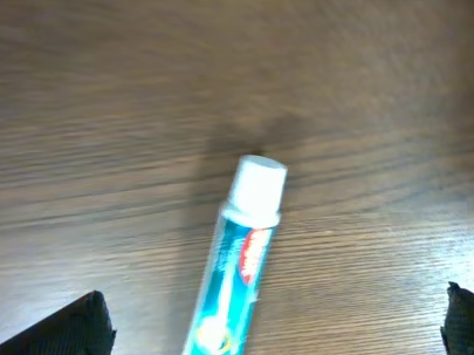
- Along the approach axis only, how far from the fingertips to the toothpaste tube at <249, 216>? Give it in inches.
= 2.2
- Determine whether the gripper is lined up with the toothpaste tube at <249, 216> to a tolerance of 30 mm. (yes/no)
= Yes.
